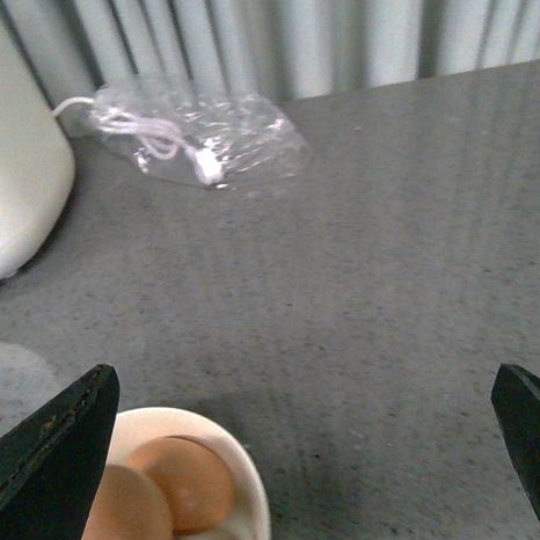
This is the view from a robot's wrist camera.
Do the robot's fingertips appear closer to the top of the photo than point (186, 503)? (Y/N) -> Y
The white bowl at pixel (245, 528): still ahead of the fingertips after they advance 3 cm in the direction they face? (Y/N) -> Y
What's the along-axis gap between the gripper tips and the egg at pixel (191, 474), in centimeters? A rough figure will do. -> 6 cm
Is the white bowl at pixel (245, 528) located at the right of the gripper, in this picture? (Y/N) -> N
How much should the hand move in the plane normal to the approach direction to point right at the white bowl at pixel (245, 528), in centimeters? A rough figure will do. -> left 1 cm / down 13 cm
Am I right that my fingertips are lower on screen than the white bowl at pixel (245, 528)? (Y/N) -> N
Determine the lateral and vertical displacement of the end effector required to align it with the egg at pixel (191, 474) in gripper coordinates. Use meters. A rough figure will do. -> left 0.04 m / down 0.11 m
